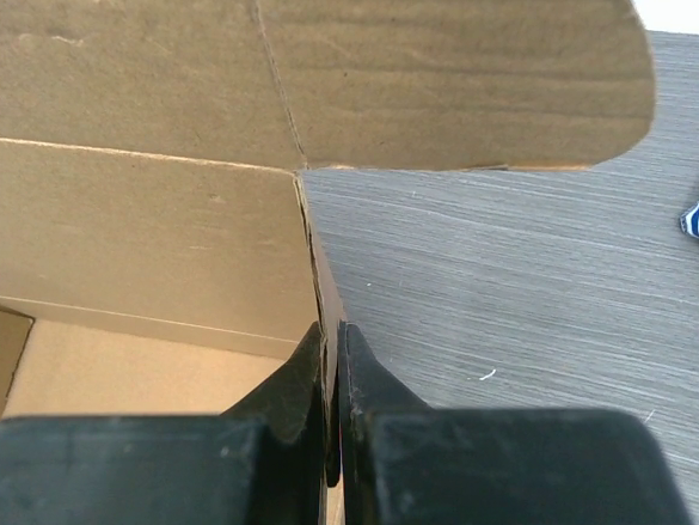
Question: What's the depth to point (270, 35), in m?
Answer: about 0.066m

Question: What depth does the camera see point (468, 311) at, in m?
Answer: about 0.323m

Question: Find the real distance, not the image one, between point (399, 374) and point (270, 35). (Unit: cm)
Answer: about 27.4cm

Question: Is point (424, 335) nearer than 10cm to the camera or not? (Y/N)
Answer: N

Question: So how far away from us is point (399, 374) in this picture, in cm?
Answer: about 31.4cm

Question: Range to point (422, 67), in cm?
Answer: about 6.7cm

